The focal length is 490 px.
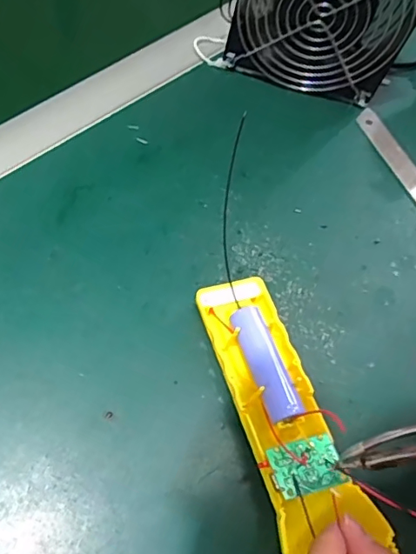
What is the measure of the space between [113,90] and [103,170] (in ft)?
0.282

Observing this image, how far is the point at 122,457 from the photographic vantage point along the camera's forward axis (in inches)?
10.41

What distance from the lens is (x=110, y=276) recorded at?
0.319 meters

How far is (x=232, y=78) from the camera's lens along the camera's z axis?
422mm

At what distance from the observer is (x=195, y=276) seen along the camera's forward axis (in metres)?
0.329

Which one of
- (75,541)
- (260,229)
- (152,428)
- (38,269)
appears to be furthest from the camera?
(260,229)

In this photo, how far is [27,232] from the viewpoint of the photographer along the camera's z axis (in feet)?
1.069

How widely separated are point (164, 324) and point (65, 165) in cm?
14.1

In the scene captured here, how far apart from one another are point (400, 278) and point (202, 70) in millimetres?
225

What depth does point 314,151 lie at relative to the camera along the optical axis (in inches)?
15.56

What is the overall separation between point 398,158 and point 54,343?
0.286 metres

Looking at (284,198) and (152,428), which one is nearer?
(152,428)

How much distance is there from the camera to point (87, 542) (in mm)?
240

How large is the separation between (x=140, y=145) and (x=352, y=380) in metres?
0.219

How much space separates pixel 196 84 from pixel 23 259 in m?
0.205

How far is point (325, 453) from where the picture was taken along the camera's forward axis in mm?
257

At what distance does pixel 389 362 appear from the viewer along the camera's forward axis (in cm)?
31.9

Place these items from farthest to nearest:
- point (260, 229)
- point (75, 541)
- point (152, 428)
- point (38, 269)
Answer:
point (260, 229)
point (38, 269)
point (152, 428)
point (75, 541)

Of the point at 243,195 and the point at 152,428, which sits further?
the point at 243,195

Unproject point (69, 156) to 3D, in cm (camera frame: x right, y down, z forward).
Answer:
(-10.3, -8.7, 35.5)

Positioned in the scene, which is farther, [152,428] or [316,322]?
[316,322]

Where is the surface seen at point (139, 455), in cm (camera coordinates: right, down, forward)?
(-3.9, 10.0, 26.7)

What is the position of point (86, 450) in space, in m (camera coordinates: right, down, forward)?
(-0.068, 0.097, 0.262)
